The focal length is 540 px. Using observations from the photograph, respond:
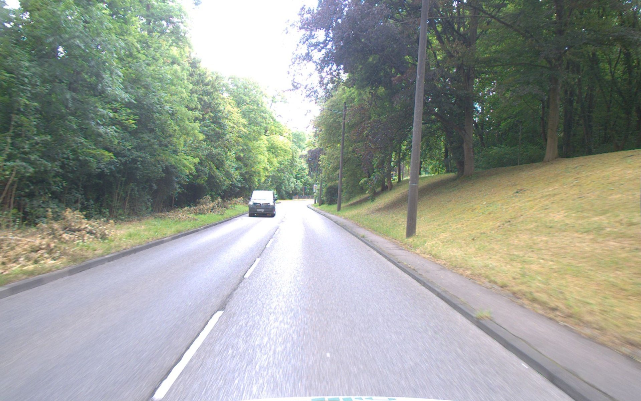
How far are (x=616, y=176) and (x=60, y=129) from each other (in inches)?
683

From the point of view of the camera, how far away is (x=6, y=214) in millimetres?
15419

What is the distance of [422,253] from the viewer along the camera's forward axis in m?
14.6

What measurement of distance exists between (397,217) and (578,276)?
746 inches

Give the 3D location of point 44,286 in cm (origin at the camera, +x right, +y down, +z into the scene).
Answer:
(-464, 141, 890)

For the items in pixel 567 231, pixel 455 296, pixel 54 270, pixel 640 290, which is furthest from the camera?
pixel 567 231

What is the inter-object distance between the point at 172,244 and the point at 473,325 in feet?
40.1

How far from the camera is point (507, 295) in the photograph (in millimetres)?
8316

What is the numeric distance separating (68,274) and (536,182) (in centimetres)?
1777

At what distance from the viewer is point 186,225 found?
22.2m

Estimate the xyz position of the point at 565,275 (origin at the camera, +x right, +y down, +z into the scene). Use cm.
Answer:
(371, 115, 834)

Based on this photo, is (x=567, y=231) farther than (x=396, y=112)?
No

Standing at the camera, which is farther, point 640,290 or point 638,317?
point 640,290

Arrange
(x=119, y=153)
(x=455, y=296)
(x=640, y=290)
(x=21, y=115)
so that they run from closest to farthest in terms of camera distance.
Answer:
(x=640, y=290) → (x=455, y=296) → (x=21, y=115) → (x=119, y=153)

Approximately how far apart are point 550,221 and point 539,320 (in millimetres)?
8112

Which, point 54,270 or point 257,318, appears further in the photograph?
point 54,270

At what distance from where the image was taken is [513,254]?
11448 millimetres

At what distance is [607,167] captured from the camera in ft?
60.9

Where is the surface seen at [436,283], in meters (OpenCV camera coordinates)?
(1.92, 1.42, 9.34)

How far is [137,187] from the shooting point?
24259 millimetres

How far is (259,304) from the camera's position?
770 cm

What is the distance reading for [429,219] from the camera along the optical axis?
2293 cm

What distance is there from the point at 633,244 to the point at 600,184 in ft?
24.1
